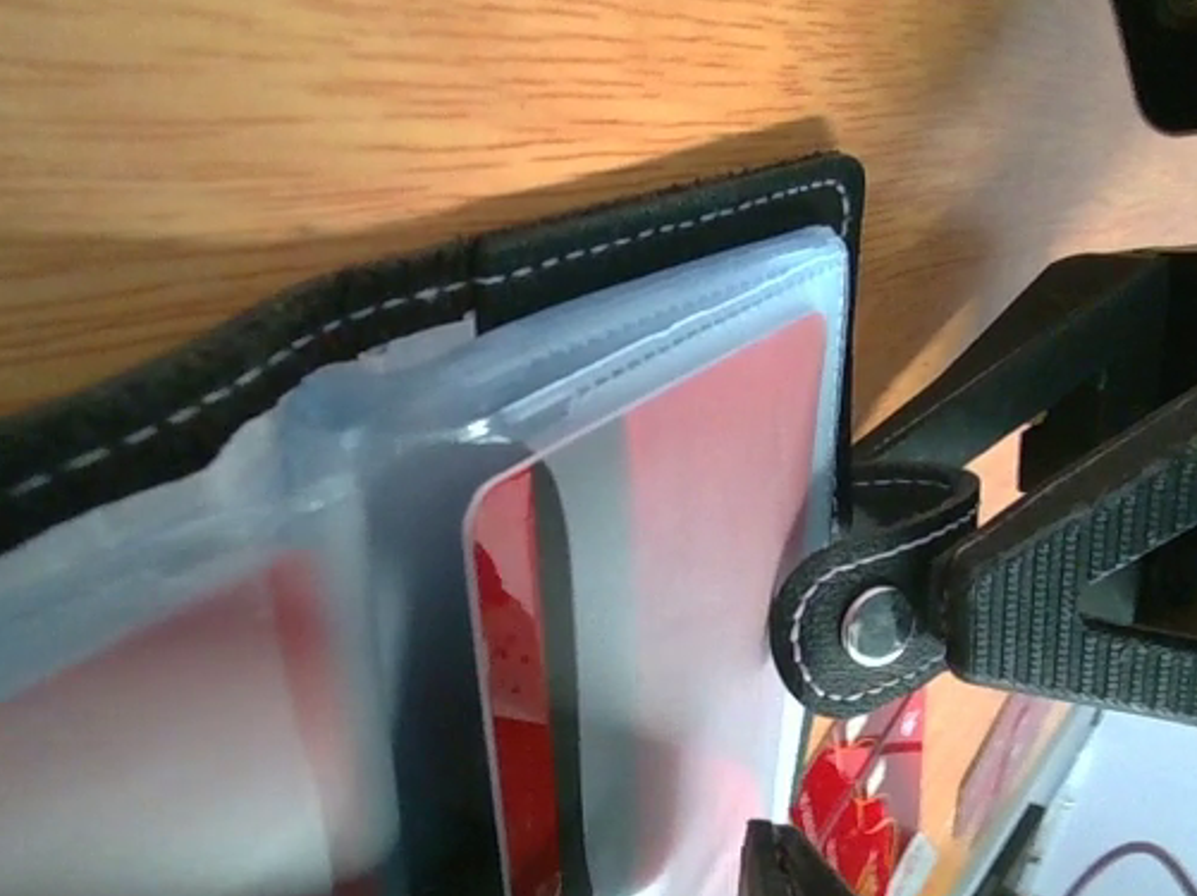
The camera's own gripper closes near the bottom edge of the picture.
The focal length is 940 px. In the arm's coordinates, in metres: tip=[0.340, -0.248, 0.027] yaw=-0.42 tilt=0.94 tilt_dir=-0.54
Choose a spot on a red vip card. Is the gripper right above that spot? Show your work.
Red vip card: at (631, 550)
Spot straight below the gripper: (608, 857)
Offset right in the image ≈ 0.004 m
Offset up in the image ≈ 0.035 m
Image right, in the arm's axes = (cos(yaw), sin(yaw)) = (cos(-0.42), sin(-0.42)) = (0.913, -0.408)
Image up, in the arm's axes = (-sin(yaw), cos(yaw)) = (0.408, 0.913)
Move = offset right × image right + offset up × image up = 0.004 × (0.913, -0.408) + 0.035 × (0.408, 0.913) = (0.018, 0.030) m
Goal = tip + move = (0.340, -0.248) + (0.018, 0.030) = (0.358, -0.218) m
Length of the move = √(0.018² + 0.030²) = 0.035 m
Lined up (within 0.02 m)? 0.035 ≥ 0.02, so no
